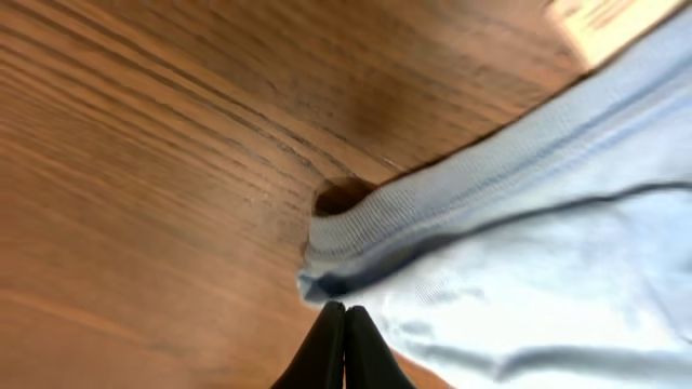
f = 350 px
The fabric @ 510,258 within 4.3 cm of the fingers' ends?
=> nope
